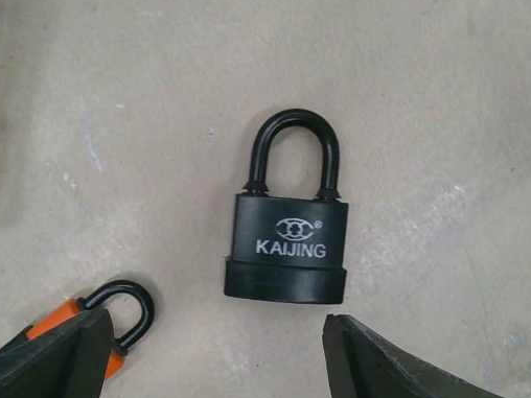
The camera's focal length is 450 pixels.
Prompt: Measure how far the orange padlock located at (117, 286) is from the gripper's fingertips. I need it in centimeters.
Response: roughly 8.6 cm

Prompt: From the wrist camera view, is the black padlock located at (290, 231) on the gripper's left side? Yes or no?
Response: no

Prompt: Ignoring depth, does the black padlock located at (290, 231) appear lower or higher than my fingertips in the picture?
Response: The black padlock located at (290, 231) is higher in the picture.

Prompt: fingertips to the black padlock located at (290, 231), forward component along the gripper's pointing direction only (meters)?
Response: About 0.058 m, forward only.

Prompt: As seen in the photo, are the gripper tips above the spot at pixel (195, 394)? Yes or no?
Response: Yes.

